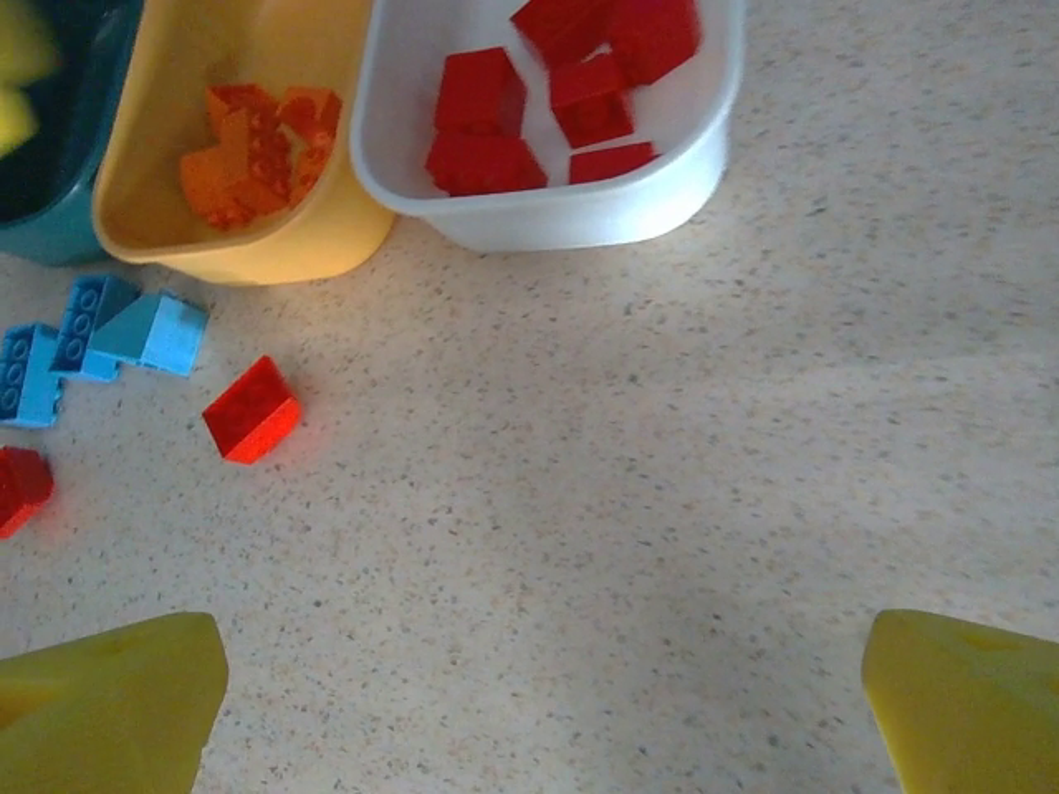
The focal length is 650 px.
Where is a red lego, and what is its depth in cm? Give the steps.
Location: (255, 414)
Edges: (219, 447), (287, 384)
Span in the image = √((287 − 219)² + (447 − 384)²) = 93 px
Real span ≈ 4.8 cm
Distance = focal length × real span / span in the image = 650 × 4.8 / 93 = 33.5 cm
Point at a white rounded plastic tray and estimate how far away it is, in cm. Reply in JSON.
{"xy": [682, 111], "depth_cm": 29.5}
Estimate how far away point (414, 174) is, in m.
0.304
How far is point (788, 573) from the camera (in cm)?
23.6
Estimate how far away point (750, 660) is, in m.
0.234
